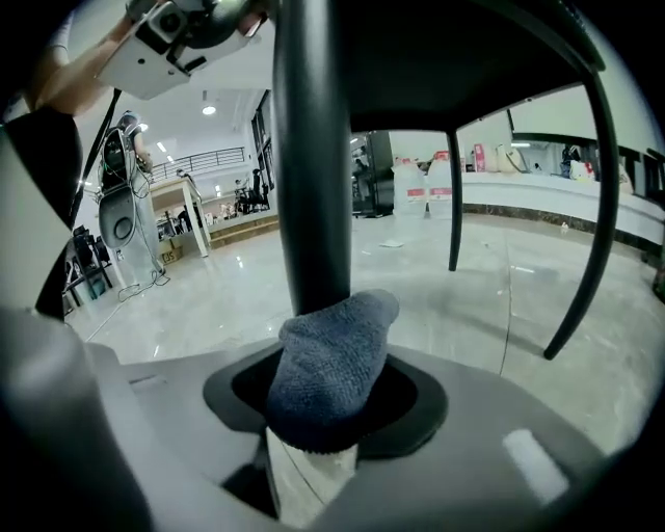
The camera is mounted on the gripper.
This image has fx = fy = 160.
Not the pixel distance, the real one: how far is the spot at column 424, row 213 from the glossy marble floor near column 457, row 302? around 48.3 inches
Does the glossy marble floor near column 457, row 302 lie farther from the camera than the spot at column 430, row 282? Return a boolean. false
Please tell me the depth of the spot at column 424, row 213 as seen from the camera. around 48.2 inches
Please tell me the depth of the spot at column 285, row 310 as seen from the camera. around 14.5 inches
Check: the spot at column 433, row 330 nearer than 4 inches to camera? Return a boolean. false
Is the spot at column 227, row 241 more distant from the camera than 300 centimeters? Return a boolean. false
